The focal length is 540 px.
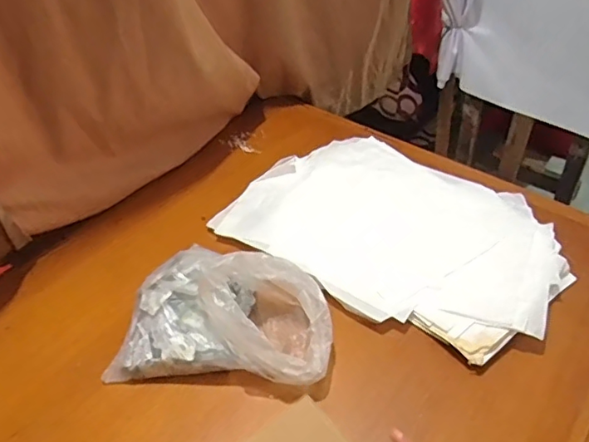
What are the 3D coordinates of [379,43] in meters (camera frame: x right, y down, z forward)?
(0.189, -0.395, 1.199)

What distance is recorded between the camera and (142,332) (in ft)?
2.195

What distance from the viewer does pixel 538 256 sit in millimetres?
739

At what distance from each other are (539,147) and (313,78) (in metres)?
1.009

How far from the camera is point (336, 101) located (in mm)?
1197

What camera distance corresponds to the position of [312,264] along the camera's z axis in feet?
2.522

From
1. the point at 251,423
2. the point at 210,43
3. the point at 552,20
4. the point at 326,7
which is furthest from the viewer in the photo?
the point at 552,20

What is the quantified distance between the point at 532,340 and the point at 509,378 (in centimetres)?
5.6

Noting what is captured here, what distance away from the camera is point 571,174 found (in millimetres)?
1641

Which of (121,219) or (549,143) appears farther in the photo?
(549,143)

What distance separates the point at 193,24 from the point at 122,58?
0.114 meters

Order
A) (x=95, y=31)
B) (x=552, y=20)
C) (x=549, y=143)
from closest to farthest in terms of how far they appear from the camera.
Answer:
(x=95, y=31)
(x=552, y=20)
(x=549, y=143)

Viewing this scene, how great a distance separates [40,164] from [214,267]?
338 mm

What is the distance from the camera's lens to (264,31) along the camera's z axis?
3.203 feet

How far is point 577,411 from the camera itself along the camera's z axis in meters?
0.617

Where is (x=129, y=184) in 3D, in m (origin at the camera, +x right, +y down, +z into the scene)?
(-0.278, -0.061, 0.914)

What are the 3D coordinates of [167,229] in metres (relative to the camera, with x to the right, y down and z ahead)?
(-0.202, 0.014, 0.865)

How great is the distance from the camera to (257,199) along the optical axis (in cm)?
86.8

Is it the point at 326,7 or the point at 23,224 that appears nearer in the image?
the point at 23,224

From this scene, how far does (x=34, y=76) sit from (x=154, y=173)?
0.269 metres

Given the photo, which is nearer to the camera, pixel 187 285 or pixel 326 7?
pixel 187 285

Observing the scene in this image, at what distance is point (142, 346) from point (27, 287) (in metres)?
0.248

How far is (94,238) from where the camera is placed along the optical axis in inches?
33.86
